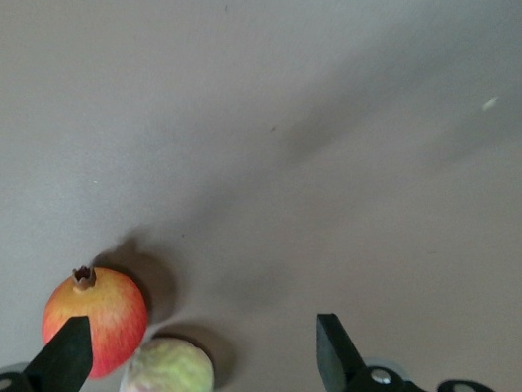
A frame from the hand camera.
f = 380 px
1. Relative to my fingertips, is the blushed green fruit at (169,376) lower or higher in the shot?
lower
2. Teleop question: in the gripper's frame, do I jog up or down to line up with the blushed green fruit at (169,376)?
down
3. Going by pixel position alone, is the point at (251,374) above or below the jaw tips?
below
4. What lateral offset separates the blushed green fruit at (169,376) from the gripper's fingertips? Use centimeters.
3.3 cm left
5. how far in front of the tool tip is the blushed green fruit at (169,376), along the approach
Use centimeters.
11.2 cm
